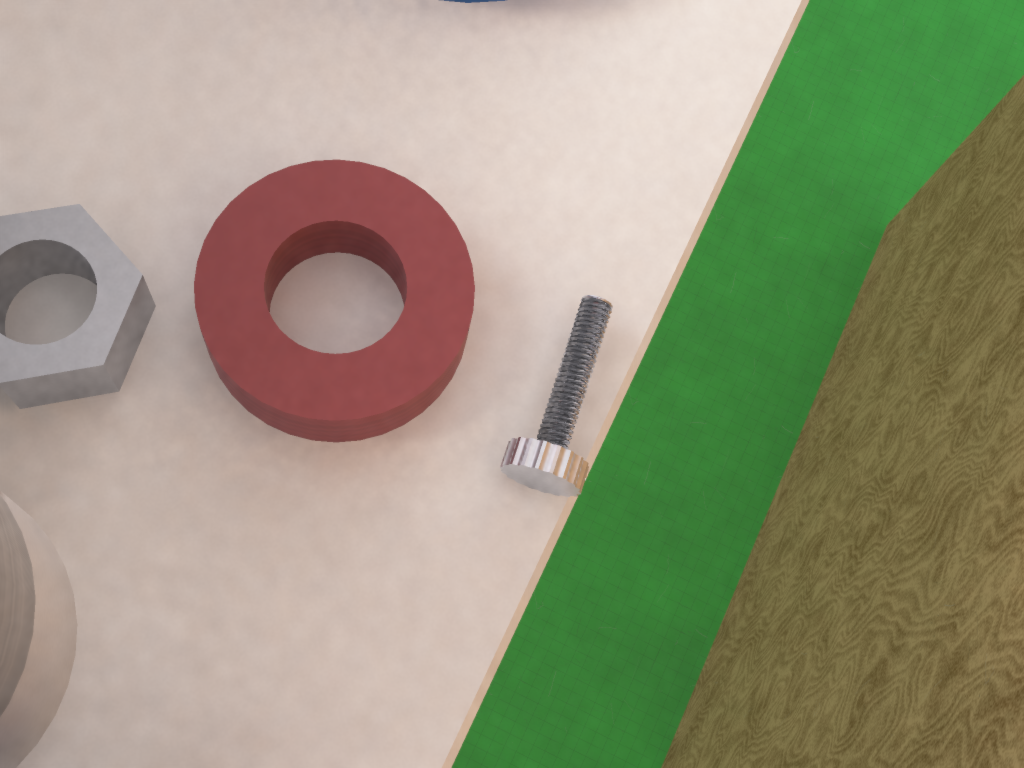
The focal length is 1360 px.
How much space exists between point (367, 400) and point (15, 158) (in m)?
0.109

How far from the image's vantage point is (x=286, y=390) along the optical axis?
297mm

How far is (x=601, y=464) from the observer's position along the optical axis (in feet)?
3.231

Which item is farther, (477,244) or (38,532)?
(477,244)

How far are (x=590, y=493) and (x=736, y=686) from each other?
204mm

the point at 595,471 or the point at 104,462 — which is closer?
the point at 104,462

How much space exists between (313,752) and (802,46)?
36.59 inches

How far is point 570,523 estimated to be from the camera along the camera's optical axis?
970 millimetres

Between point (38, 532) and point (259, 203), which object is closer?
point (38, 532)

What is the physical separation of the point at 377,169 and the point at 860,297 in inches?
30.49

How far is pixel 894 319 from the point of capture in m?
0.876

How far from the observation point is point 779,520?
3.055ft

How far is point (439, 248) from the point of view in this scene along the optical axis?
0.310 meters

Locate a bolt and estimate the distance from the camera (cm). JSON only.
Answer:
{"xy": [561, 412], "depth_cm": 30.9}

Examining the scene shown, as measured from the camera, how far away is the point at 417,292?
0.307 m

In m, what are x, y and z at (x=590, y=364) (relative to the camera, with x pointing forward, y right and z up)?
(0.314, 0.018, 0.005)

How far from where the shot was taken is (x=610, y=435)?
3.254ft

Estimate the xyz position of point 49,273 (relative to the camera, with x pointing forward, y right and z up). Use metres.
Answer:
(0.318, -0.108, 0.026)
